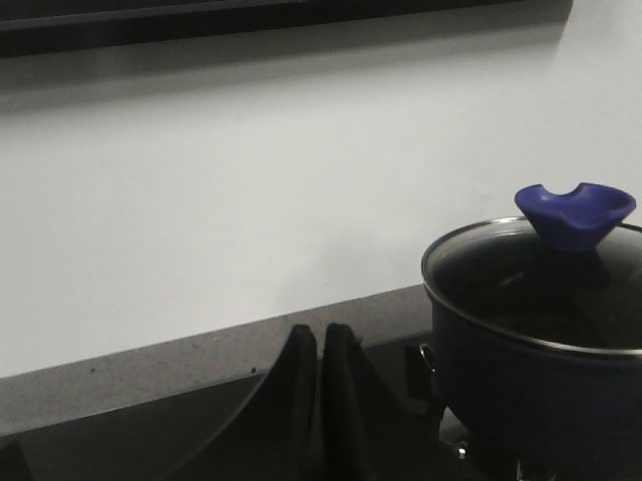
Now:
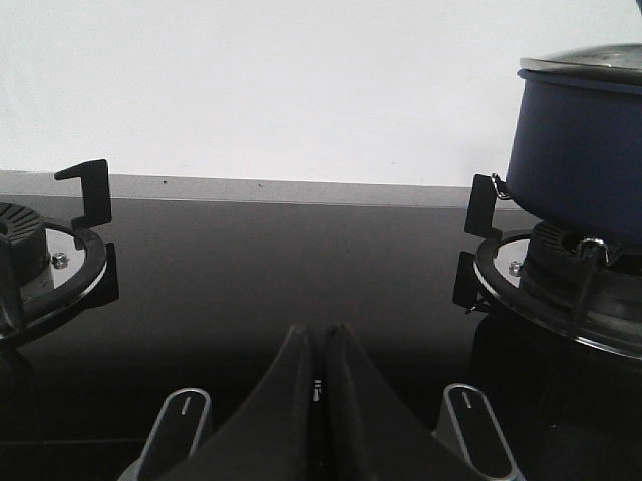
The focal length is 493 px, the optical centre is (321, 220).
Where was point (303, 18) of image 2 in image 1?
[203, 177]
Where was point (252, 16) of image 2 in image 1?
[148, 188]
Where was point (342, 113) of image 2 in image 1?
[265, 253]
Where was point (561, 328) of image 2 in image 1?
out of view
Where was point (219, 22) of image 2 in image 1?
[114, 202]
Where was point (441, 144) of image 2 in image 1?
[371, 257]
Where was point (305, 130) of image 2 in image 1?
[230, 278]
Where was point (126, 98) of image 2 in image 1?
[31, 296]
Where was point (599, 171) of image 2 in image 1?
[520, 414]
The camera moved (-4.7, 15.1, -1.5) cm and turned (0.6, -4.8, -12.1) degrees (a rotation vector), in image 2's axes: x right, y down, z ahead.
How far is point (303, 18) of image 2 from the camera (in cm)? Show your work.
Match in image 1: (203, 177)
Lens distortion: small
With the camera's turn undone = (203, 177) rotated by (-0.6, 4.8, 12.1) degrees = (257, 164)
Shift in y = 164 - 18 = 146 px
Pixels from centre = 164 - 220 = -56 px
Depth = (focal length * move down - pixels from centre * move ahead) / shift = (493 * 15.1 - (-56) * (-1.5)) / 146 = (7444.3 - 84) / 146 = 7360.3 / 146 = 50.4 cm
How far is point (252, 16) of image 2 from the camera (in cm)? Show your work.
Match in image 1: (148, 188)
Lens distortion: small
With the camera's turn undone = (148, 188) rotated by (-0.6, 4.8, 12.1) degrees = (203, 164)
Shift in y = 164 - 16 = 148 px
Pixels from centre = 164 - 220 = -56 px
Depth = (focal length * move down - pixels from centre * move ahead) / shift = (493 * 15.1 - (-56) * (-1.5)) / 148 = (7444.3 - 84) / 148 = 7360.3 / 148 = 49.7 cm
